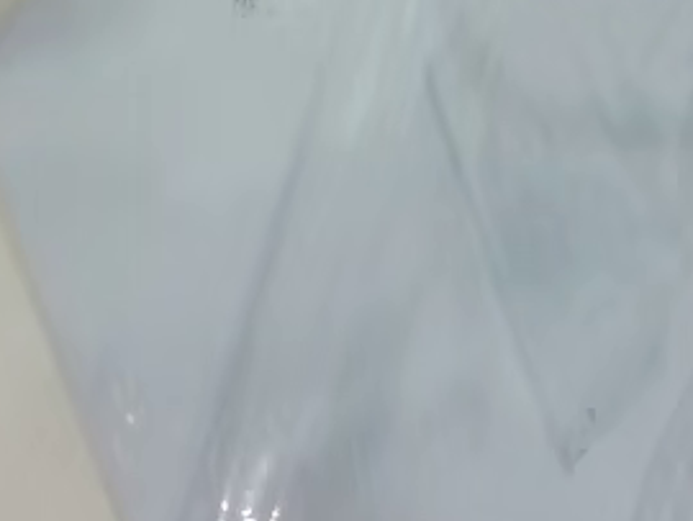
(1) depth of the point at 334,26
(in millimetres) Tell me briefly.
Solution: Somewhere near 329 mm.
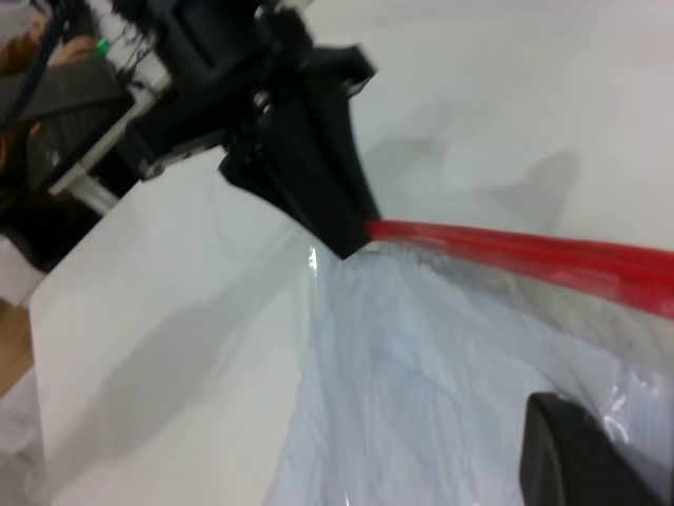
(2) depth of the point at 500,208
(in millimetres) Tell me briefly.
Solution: Somewhere near 409 mm.
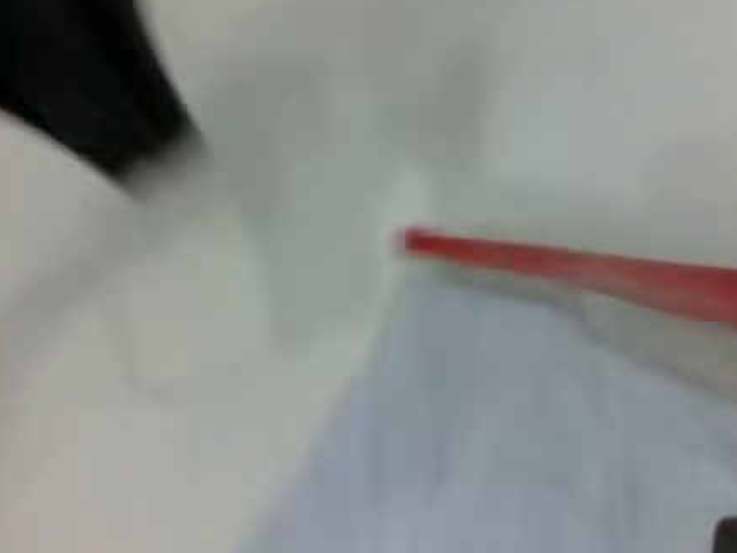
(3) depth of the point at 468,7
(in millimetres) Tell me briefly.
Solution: Somewhere near 481 mm.
